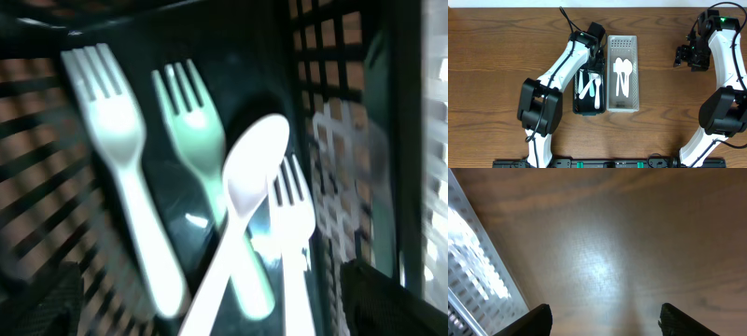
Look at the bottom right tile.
Still short of the white basket seen at (469, 272) after the jaws advance 5 cm straight ahead? True or false? True
Work out how far left or right the white basket seen at (469, 272) is from the claw. Answer in centimeters. Roughly is fine. It's 17 cm to the left.
